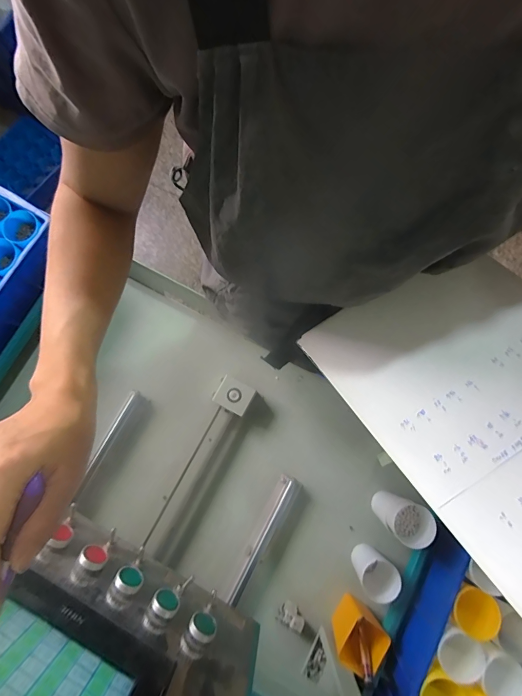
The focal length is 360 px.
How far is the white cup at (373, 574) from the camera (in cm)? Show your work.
Edge pixels: (361, 543), (390, 603)
Actual size ≈ 12.0 cm
Size in the image = √((390 − 361)² + (603 − 543)²) = 67 px
Depth = focal length × actual size / size in the image = 360 × 12.0 / 67 = 64.5 cm
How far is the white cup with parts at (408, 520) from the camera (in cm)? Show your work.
Edge pixels: (377, 491), (430, 544)
Actual size ≈ 13.1 cm
Size in the image = √((430 − 377)² + (544 − 491)²) = 75 px
Depth = focal length × actual size / size in the image = 360 × 13.1 / 75 = 62.9 cm
